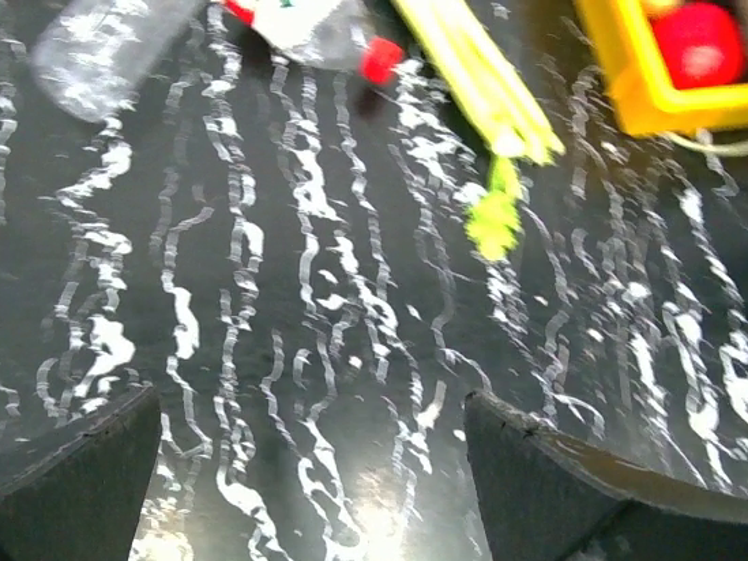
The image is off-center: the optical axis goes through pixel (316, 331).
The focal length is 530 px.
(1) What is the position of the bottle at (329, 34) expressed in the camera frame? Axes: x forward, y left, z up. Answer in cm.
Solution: (42.5, -1.0, 24.0)
